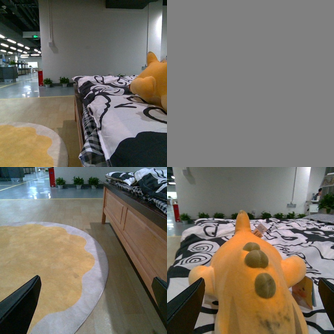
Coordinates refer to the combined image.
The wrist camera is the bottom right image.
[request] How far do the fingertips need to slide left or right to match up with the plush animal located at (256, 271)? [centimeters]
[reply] left 0.2 centimeters
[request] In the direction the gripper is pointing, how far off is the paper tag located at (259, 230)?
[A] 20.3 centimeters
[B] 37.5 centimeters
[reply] [A]
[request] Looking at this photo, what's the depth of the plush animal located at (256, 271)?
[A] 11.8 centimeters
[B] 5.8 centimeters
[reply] [A]
